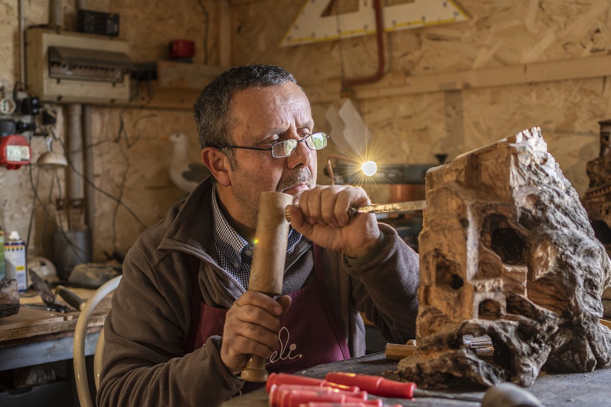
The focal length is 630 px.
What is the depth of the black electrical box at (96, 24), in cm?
373.8
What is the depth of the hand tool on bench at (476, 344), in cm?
136.7
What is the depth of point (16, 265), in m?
2.998
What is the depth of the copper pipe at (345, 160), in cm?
283.0
